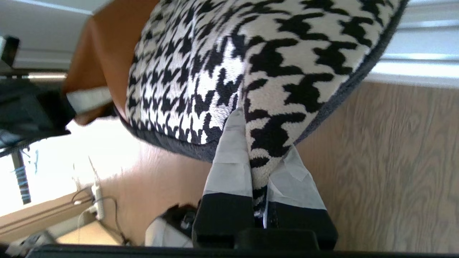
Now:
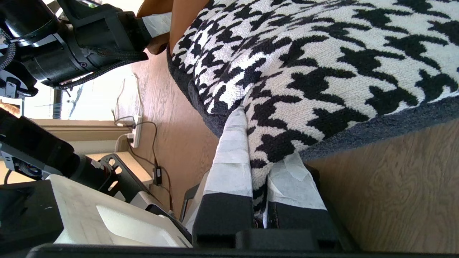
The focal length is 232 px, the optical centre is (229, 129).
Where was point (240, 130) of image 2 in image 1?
moved
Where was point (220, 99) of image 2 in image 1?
moved
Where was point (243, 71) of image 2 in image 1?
moved
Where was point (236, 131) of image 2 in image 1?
moved
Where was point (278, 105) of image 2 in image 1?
moved
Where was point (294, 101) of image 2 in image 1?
moved
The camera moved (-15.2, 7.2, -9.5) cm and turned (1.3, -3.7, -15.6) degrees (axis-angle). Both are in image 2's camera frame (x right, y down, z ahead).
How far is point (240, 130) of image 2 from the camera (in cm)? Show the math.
In image 1: it moved, so can't triangulate
Depth by eye ≈ 11.5 cm
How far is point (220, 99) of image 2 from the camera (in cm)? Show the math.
In image 1: it moved, so can't triangulate
Depth by eye ≈ 15.6 cm
